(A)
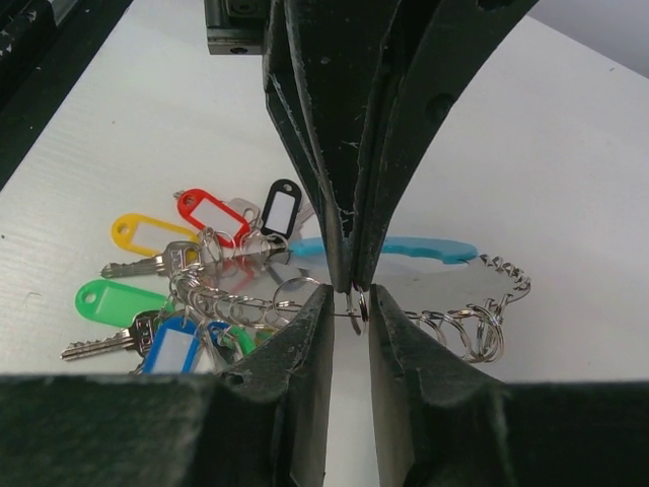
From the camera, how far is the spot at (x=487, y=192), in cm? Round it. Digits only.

37

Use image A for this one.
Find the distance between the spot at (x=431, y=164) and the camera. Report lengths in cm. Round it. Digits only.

36

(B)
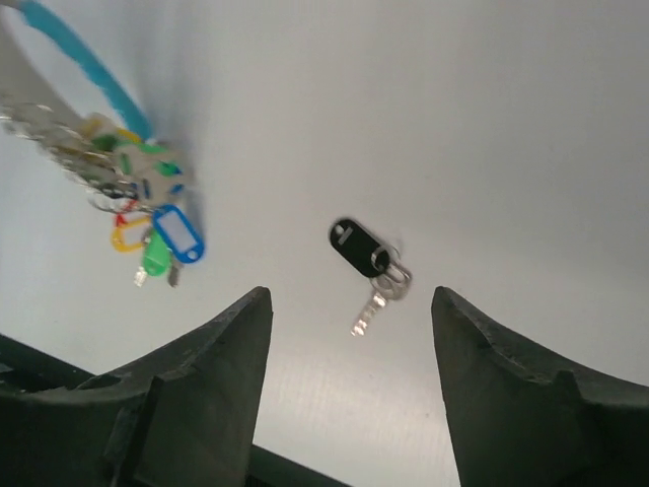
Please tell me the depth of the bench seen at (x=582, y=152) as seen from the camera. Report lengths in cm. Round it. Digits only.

23

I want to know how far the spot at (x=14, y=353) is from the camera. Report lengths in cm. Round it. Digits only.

45

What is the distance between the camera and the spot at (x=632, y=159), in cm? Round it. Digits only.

21

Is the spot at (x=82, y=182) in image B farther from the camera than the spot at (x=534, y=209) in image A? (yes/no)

No

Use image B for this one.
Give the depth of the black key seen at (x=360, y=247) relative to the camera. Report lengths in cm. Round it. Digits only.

28

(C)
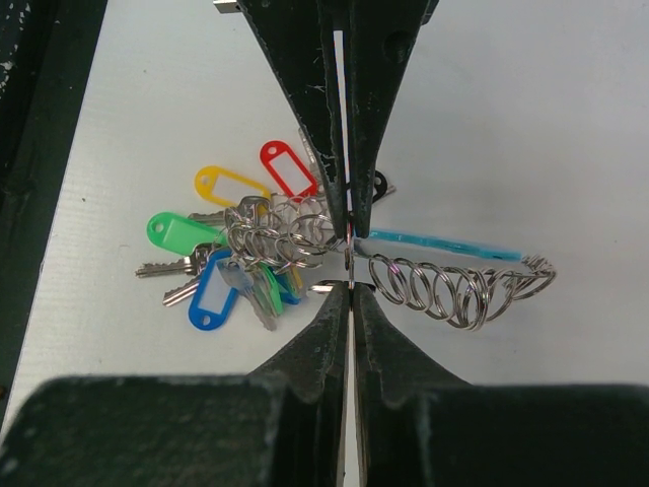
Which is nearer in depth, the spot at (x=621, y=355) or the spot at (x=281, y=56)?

spot at (x=281, y=56)

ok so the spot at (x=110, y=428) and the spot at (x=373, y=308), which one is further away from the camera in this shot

spot at (x=373, y=308)

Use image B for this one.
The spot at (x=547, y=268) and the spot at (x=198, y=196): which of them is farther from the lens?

spot at (x=198, y=196)

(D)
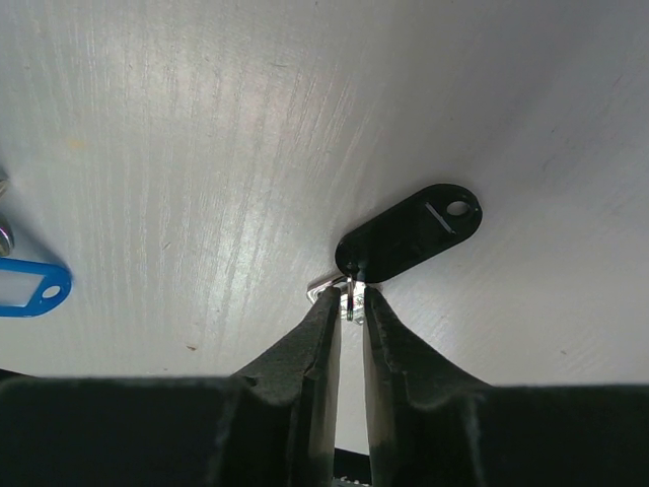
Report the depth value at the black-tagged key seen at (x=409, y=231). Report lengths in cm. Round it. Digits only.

13

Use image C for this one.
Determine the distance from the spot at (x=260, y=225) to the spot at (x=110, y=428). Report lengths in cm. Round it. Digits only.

18

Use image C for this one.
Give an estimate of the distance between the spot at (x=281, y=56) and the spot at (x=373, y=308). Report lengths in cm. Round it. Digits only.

7

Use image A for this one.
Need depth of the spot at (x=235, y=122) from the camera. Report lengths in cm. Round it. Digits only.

32

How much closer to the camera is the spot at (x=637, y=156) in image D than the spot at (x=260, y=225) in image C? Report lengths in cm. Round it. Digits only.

10

